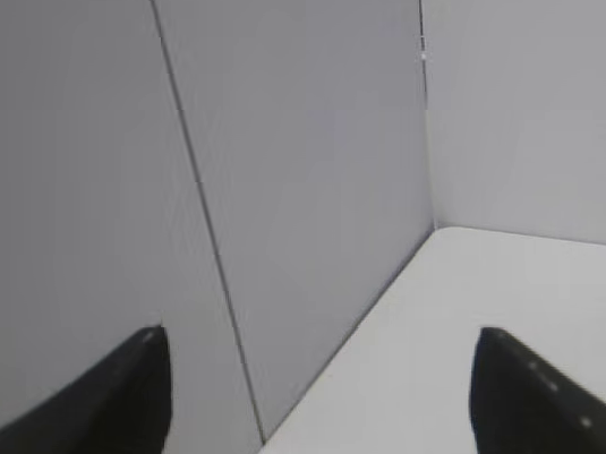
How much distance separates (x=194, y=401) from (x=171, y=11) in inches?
10.43

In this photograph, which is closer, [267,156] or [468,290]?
[267,156]

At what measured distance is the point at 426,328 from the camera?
57.9 cm

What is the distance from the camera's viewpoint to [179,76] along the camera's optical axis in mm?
361

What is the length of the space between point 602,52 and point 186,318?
48.9cm

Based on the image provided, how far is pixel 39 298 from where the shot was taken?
0.300m

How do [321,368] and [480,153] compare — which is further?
[480,153]

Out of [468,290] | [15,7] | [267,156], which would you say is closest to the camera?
[15,7]

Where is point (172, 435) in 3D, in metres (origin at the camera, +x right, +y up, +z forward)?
(-0.090, -0.143, 0.388)

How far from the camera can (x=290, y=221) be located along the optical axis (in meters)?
0.481

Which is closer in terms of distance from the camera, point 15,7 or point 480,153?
point 15,7

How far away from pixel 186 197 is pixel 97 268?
79 mm

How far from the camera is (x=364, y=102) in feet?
1.861

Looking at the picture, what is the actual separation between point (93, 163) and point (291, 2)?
0.741 feet

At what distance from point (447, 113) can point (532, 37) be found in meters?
0.131

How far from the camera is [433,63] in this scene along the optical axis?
0.676 m

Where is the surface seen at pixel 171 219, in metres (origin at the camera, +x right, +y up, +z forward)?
(-0.087, 0.005, 0.369)

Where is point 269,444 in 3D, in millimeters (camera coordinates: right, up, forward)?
(-29, -184, 477)

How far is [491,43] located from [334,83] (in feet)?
0.739

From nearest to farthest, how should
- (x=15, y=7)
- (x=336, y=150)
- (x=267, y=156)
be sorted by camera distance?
(x=15, y=7) → (x=267, y=156) → (x=336, y=150)

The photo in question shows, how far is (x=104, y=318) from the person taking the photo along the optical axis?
0.334m

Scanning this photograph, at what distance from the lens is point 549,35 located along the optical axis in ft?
1.930

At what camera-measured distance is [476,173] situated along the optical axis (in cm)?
70.7
